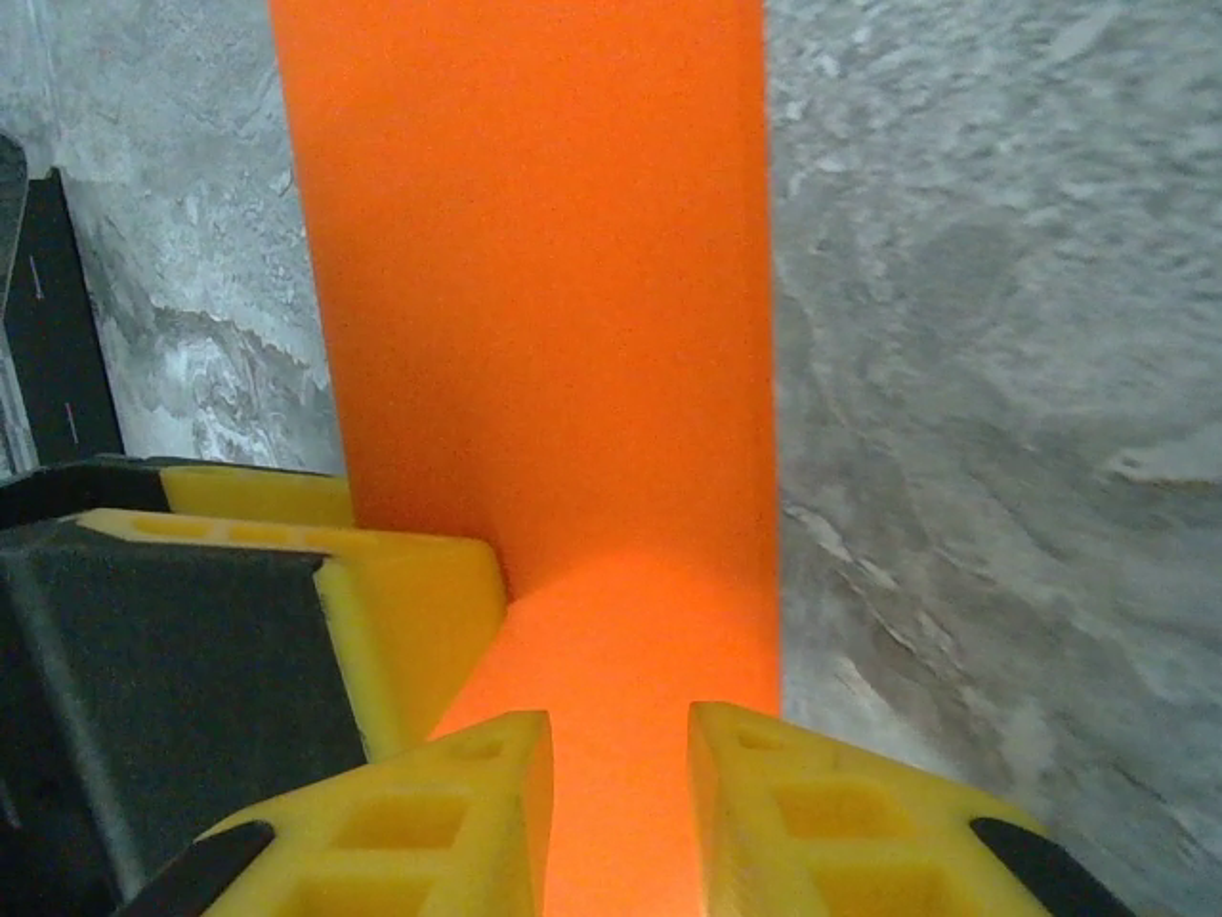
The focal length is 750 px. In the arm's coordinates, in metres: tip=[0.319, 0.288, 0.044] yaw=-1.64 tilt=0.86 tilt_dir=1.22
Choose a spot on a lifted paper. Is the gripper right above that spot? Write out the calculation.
Lifted paper: at (535, 287)
Going straight down, the gripper lands at: (752, 669)
Offset right in the image ≈ -0.038 m
Offset up in the image ≈ 0.056 m
Image right, in the arm's axes = (cos(yaw), sin(yaw)) = (cos(-1.64), sin(-1.64)) = (-0.069, -0.998)
Image up, in the arm's axes = (-sin(yaw), cos(yaw)) = (0.998, -0.069)
Move = offset right · image right + offset up · image up = -0.038 · (-0.069, -0.998) + 0.056 · (0.998, -0.069) = (0.059, 0.034) m
Target = tip + move = (0.319, 0.288) + (0.059, 0.034) = (0.378, 0.322) m
Length of the move = √(0.059² + 0.034²) = 0.068 m
Lined up (within 0.02 m)? 0.068 ≥ 0.02, so no
